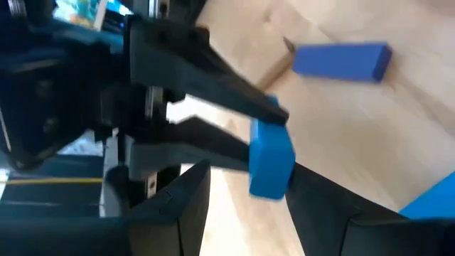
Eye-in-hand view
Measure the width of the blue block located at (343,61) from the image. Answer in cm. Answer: 3 cm
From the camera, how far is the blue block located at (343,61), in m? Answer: 0.17 m
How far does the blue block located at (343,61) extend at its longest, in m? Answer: 0.08 m
